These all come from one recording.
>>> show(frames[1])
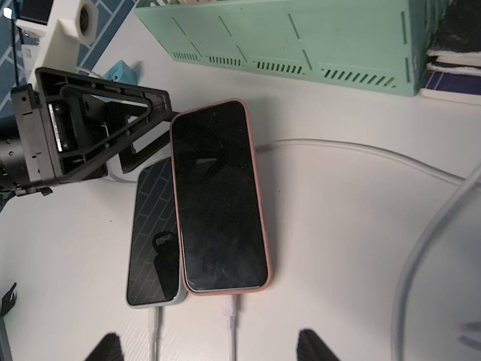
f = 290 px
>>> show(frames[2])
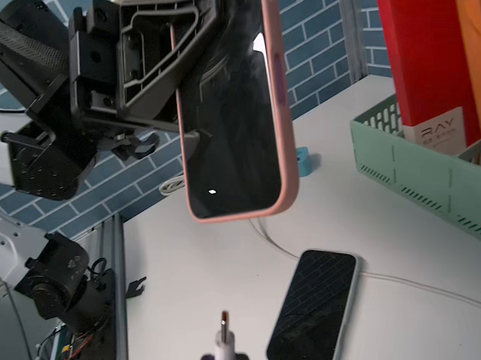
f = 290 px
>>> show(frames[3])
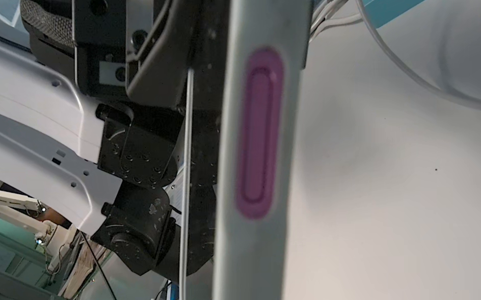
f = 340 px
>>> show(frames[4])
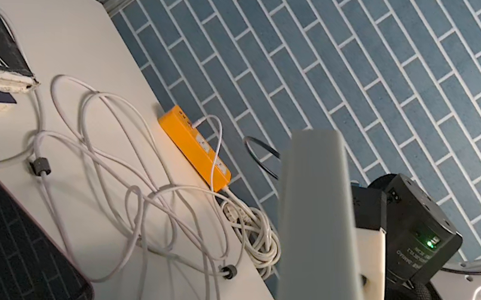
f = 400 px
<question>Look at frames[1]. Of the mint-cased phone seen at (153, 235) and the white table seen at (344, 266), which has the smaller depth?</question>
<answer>white table</answer>
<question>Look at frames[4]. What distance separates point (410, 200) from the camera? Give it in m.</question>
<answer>0.260</answer>
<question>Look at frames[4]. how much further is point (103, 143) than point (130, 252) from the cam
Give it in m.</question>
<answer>0.076</answer>
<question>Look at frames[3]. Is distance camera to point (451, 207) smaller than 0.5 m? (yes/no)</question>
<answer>Yes.</answer>
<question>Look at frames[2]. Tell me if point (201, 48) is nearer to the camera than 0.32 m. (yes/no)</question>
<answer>Yes.</answer>
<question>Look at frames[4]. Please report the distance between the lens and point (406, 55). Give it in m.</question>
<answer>0.675</answer>
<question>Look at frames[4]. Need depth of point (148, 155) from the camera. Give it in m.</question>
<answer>0.585</answer>
